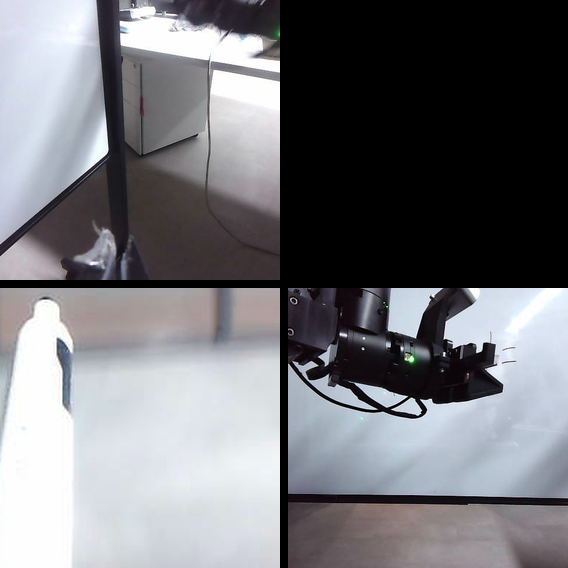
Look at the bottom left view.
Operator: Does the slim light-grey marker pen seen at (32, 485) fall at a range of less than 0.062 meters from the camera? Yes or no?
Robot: no
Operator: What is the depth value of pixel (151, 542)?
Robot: about 1.74 meters
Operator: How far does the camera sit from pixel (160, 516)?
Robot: about 1.84 meters
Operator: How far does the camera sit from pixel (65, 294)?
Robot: about 2.73 meters
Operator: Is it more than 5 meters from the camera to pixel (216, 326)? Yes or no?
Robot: no
